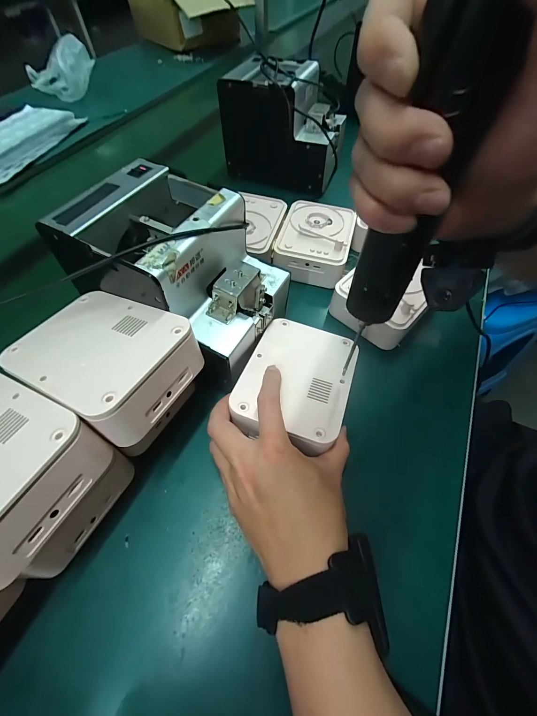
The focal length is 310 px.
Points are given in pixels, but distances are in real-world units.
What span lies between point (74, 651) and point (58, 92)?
1148 mm

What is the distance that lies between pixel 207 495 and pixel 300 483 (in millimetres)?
113

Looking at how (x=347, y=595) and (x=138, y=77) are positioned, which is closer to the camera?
(x=347, y=595)

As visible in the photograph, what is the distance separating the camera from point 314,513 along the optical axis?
0.665 feet

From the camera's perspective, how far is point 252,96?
453 millimetres

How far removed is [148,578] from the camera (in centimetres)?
24.9

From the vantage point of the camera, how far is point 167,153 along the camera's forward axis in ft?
2.39

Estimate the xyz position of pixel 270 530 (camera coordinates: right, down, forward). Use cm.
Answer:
(0.1, 11.7, 20.7)

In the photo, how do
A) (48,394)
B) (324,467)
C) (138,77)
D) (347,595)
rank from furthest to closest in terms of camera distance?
(138,77) → (324,467) → (48,394) → (347,595)

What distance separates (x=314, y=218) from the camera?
435mm

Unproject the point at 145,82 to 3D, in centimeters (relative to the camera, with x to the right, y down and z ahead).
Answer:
(-36.6, -81.8, 90.9)

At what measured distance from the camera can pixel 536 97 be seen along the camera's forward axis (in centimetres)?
11.3

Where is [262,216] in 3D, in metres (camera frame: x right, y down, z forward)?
(-0.008, -0.202, 0.438)

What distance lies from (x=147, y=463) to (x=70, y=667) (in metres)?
0.14

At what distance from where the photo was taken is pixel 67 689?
0.691ft

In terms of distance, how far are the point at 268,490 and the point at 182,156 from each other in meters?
0.80

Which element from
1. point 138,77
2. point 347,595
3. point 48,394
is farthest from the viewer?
point 138,77

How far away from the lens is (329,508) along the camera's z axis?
20.8 cm

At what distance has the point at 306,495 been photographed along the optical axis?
0.21 metres

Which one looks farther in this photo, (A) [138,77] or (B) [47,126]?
(A) [138,77]

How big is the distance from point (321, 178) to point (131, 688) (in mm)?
642

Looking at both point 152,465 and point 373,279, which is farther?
point 152,465

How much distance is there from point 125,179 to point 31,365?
18.4 centimetres
